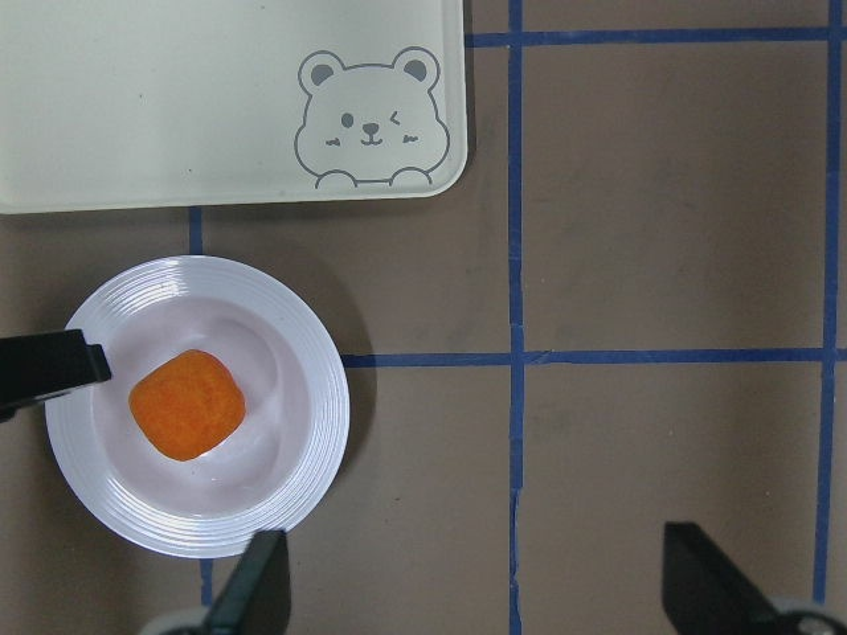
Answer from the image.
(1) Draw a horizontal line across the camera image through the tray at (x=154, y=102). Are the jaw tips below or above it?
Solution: below
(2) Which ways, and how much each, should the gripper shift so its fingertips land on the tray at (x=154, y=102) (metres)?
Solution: left: 0.216 m, then up: 0.190 m, then forward: 0.314 m
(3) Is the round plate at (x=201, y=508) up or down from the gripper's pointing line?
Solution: down
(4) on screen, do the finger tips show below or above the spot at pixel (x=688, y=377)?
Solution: below
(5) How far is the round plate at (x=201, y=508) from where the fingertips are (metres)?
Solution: 0.367 m
